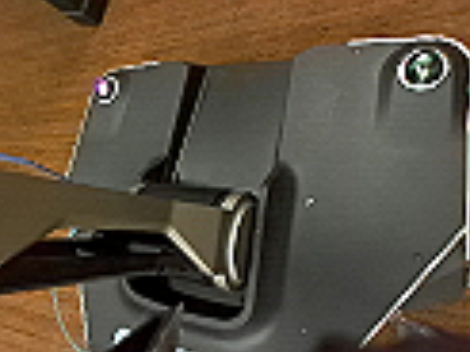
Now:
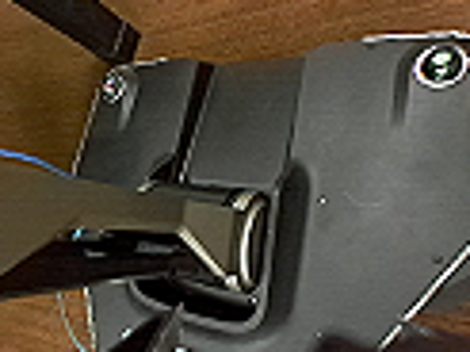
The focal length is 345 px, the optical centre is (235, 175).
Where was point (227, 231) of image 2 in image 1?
[215, 231]
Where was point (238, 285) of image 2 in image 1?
[227, 283]
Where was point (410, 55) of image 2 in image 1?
[395, 58]
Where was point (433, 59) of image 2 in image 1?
[415, 62]
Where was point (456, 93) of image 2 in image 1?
[437, 97]
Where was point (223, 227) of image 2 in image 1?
[211, 227]
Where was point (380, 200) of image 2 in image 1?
[364, 200]
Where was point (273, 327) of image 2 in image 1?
[261, 323]
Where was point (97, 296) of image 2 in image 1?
[89, 294]
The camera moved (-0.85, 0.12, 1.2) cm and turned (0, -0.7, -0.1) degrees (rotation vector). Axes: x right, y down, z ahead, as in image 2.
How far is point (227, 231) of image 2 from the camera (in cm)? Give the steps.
In image 1: (215, 231)
Lens distortion: small
With the camera's turn undone = (215, 231) rotated by (0, 0.7, 0.1) degrees = (219, 231)
Parallax in x = 219 − 227 = -8 px, too small to triangulate
Depth by eye ≈ 36.0 cm
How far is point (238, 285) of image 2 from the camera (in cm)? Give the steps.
In image 1: (227, 283)
Lens distortion: small
With the camera's turn undone = (227, 283) rotated by (0, 0.7, 0.1) degrees = (231, 283)
Parallax in x = 231 − 238 = -7 px, too small to triangulate
Depth by eye ≈ 37.4 cm
